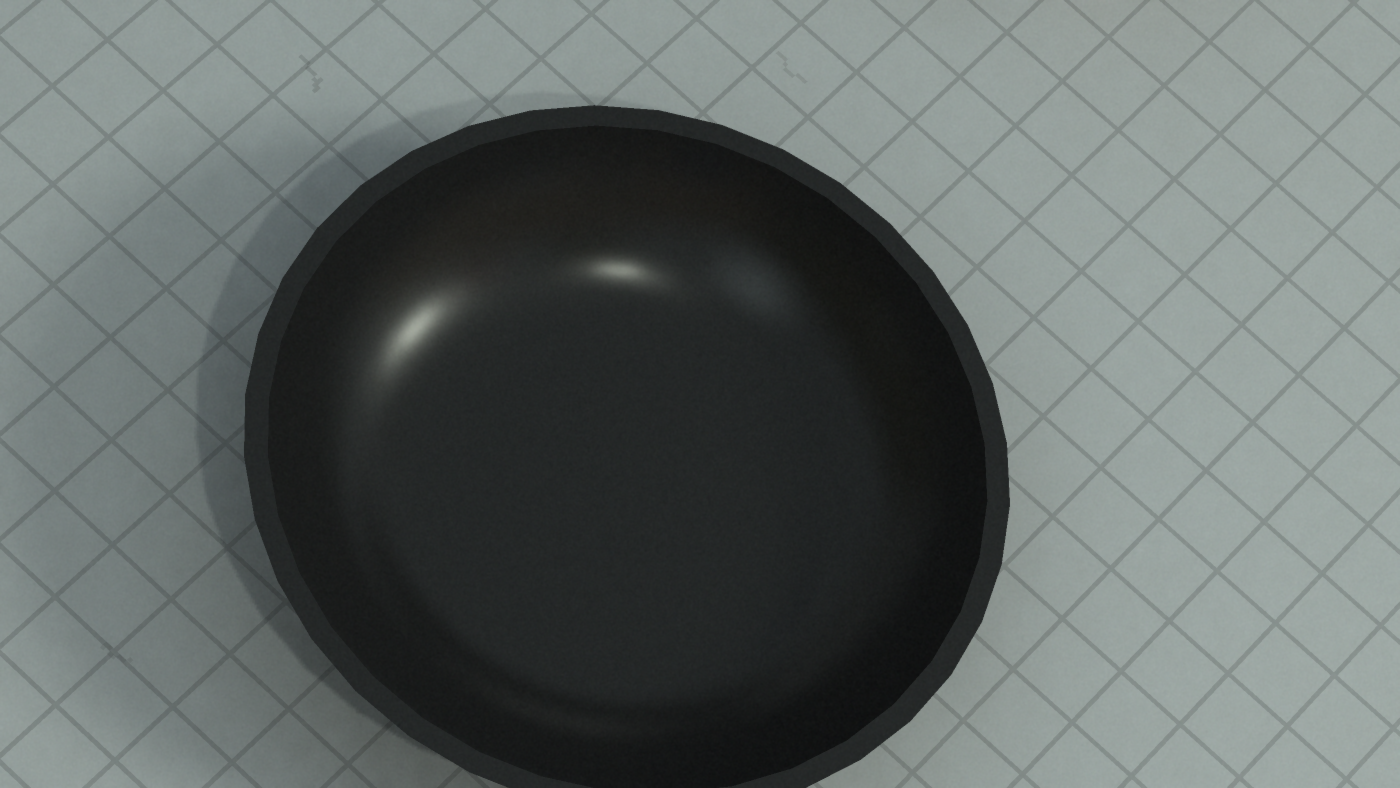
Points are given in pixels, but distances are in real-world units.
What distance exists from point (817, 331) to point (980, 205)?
0.123ft

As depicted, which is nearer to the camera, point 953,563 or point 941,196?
point 953,563

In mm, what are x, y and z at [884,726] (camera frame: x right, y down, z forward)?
(23, 41, 636)

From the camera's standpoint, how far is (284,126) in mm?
680

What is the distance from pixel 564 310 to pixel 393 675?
0.062 meters

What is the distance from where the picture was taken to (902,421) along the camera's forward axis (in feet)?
2.184

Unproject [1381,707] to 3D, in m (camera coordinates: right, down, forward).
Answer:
(0.090, 0.042, 0.675)

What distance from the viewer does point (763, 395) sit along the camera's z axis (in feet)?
2.203

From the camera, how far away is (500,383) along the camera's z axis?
66.5 cm

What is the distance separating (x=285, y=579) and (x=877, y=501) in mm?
83

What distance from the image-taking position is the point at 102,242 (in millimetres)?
667

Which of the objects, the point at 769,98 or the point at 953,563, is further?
the point at 769,98

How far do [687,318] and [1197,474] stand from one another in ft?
0.237

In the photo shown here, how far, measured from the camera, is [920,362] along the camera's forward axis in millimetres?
665

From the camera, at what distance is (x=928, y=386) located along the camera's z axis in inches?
26.13

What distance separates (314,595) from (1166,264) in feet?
0.451

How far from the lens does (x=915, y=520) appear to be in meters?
0.660

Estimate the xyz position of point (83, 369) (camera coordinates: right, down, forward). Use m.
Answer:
(-0.080, -0.003, 0.659)

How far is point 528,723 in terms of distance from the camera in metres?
0.642

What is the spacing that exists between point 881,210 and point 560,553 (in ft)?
0.235

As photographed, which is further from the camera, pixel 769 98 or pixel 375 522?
pixel 769 98
